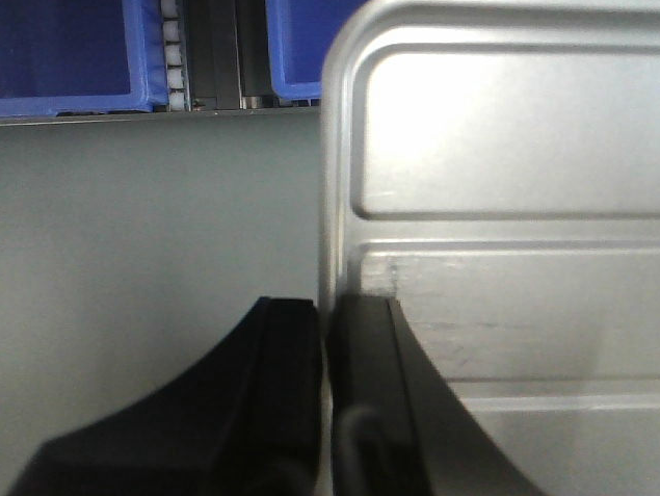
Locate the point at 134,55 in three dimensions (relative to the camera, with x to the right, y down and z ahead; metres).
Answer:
(-0.262, -0.258, 0.676)

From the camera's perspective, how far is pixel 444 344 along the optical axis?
13.9 centimetres

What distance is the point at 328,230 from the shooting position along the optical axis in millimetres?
123

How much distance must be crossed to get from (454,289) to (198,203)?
32.97 inches

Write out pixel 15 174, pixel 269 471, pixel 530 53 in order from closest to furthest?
pixel 269 471
pixel 530 53
pixel 15 174

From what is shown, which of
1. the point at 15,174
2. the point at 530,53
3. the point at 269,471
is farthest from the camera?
the point at 15,174

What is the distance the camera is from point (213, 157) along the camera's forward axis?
910 millimetres

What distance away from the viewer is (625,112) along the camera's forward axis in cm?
12.6

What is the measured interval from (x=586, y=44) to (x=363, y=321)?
0.082m

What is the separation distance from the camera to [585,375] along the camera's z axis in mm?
146

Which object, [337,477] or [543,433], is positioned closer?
[337,477]

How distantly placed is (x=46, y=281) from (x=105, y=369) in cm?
19.4

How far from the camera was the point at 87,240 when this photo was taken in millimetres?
925

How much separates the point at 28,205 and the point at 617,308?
99.9 cm

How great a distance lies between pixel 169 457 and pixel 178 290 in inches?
36.23

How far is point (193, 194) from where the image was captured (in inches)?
36.20

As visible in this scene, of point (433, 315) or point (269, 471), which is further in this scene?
point (433, 315)

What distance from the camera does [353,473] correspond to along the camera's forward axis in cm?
6.8

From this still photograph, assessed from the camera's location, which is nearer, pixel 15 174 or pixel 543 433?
pixel 543 433

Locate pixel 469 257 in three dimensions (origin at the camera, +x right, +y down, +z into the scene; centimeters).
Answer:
(3.5, 0.2, 13.2)

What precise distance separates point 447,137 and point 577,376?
7.7cm

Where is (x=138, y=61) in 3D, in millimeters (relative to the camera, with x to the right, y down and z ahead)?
(-257, -250, 678)

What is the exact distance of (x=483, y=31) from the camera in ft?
0.375
